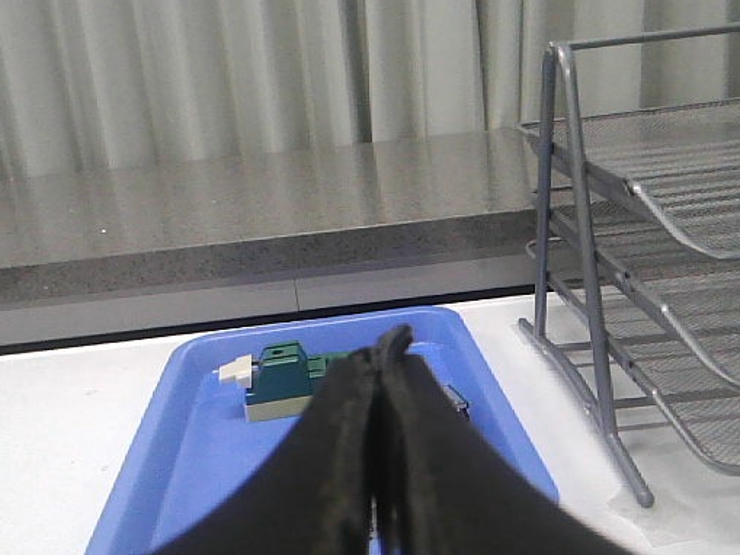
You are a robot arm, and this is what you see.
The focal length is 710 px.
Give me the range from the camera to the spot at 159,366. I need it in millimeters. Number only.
694
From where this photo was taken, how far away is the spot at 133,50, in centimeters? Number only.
126.2
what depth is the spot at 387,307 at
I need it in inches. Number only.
30.7
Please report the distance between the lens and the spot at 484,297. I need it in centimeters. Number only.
78.1
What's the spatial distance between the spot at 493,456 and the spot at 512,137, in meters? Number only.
1.149
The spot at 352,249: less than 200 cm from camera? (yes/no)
Yes
